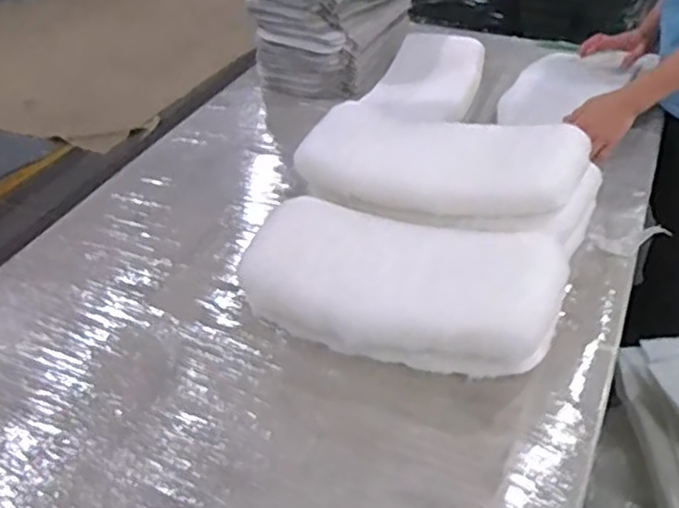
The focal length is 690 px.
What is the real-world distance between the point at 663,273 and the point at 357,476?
1061 millimetres

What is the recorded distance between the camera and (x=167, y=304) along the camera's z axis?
4.006 feet

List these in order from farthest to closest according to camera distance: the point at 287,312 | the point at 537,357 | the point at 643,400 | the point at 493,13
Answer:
the point at 493,13 > the point at 643,400 > the point at 287,312 > the point at 537,357

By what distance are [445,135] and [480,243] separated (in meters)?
0.20

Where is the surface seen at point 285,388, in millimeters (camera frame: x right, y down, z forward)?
(-76, 190, 974)

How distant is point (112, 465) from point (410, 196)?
56.3 cm

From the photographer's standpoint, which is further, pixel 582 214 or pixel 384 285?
pixel 582 214

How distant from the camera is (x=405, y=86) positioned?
156.1cm

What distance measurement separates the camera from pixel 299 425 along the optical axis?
0.92m

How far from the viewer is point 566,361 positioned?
3.373 ft

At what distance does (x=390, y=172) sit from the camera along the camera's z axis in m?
1.06

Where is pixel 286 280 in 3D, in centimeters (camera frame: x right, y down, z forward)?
(-7.9, 3.9, 102.8)

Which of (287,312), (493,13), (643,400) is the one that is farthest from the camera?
(493,13)

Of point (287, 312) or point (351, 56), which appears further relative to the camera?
point (351, 56)

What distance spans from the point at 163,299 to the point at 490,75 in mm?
954

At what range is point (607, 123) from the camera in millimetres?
1296

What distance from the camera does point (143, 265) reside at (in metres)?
1.23

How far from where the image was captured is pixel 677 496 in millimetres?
1213

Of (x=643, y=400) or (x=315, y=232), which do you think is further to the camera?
(x=643, y=400)

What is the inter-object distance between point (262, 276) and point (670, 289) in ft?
3.39

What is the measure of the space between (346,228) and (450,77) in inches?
28.65

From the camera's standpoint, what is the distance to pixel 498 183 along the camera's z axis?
104.2 cm

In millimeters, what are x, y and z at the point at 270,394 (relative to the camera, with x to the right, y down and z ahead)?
(-97, 196, 967)
